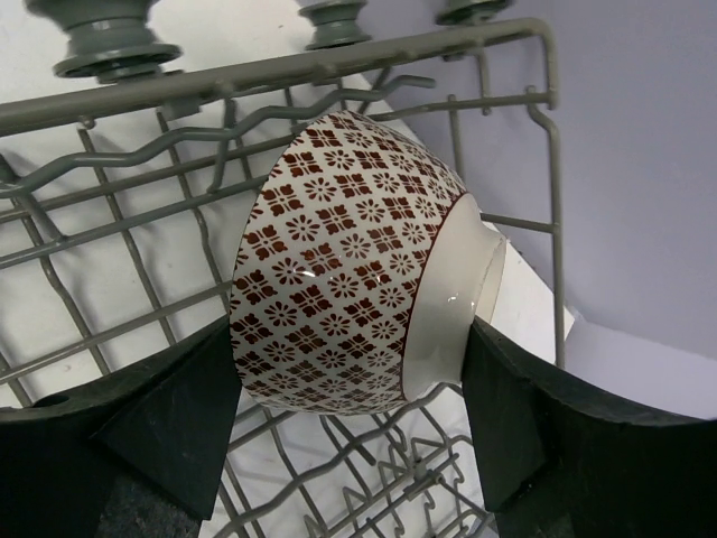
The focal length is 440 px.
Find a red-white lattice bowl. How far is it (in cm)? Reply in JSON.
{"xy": [370, 260], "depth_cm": 11.1}
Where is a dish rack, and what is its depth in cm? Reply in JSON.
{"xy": [397, 460], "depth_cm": 30.7}
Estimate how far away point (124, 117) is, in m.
0.172
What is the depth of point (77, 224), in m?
0.172
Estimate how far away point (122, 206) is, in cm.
18.0
